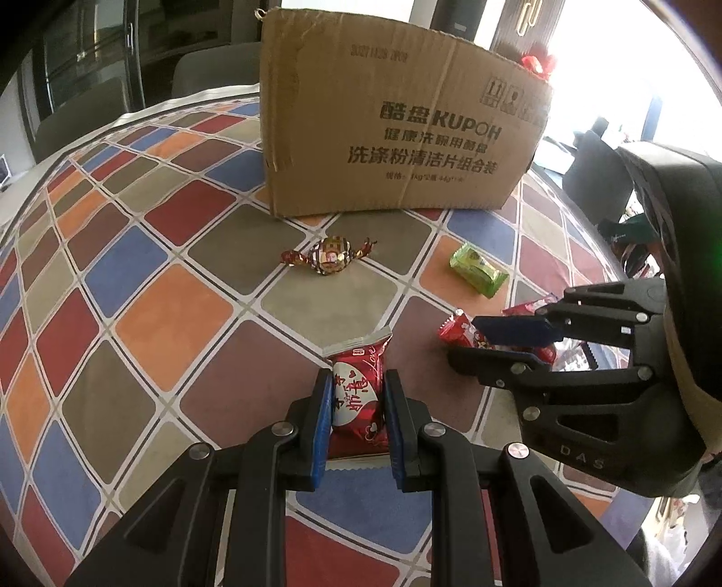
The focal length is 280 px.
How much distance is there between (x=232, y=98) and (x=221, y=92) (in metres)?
0.08

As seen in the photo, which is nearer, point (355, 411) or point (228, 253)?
point (355, 411)

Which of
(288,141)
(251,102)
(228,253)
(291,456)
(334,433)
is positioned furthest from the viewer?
(251,102)

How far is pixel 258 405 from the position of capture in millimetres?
129

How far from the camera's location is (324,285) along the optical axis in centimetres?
17.4

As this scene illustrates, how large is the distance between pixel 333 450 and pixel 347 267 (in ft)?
0.39

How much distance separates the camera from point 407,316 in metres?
0.17

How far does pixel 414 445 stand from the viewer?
0.07 m

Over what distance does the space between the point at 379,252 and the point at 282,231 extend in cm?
7.3

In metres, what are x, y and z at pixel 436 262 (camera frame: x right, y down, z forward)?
(0.059, -0.033, 0.201)

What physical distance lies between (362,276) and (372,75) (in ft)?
0.42

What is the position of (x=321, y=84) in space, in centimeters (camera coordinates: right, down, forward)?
(-2.0, -12.0, 11.3)

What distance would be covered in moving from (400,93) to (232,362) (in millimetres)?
183

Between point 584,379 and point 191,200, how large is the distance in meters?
0.29

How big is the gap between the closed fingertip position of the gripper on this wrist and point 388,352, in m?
0.03

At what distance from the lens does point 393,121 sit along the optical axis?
14.5 centimetres

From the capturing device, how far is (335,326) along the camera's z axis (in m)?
0.16

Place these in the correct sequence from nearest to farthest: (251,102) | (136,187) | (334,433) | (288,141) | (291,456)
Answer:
(291,456)
(334,433)
(288,141)
(136,187)
(251,102)

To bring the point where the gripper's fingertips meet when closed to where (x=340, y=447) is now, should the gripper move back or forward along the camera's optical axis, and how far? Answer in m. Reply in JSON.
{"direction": "back", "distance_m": 0.028}

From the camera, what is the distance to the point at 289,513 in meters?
0.10

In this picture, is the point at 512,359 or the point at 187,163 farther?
the point at 187,163

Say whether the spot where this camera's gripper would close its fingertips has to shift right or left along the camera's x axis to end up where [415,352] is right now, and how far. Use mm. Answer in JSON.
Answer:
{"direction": "right", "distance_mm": 34}

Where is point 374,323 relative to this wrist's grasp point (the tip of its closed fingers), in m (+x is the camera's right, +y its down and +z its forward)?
(0.010, -0.025, 0.034)

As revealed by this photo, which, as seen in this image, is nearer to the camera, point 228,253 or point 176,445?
point 176,445

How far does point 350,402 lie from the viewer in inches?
4.20

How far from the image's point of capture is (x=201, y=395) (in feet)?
0.41

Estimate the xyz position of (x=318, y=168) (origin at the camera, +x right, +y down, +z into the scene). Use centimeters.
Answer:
(-2.5, -9.0, 16.4)
